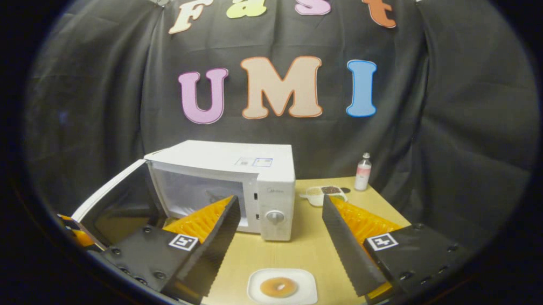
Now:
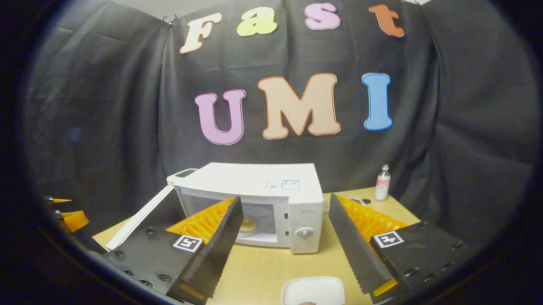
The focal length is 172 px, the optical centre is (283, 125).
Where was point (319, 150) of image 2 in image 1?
[299, 134]
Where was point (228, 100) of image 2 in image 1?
[210, 79]
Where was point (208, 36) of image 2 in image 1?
[198, 18]
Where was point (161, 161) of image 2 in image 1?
[141, 139]
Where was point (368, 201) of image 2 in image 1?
[347, 190]
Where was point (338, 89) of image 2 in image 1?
[321, 72]
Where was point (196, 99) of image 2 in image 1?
[180, 78]
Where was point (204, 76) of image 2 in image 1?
[190, 55]
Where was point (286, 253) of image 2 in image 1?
[257, 240]
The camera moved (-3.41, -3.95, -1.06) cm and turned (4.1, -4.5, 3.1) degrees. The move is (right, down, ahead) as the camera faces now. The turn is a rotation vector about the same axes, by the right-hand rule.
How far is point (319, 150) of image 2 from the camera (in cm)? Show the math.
In image 1: (299, 134)
Lens distortion: small
Corrected for the turn = (299, 134) rotated by (-4.1, 4.5, -3.1) degrees = (314, 145)
Shift in x = 314 - 319 = -5 px, too small to triangulate
Depth: about 82.1 cm
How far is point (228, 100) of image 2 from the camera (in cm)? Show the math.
In image 1: (210, 79)
Lens distortion: too large to triangulate
Depth: about 83.1 cm
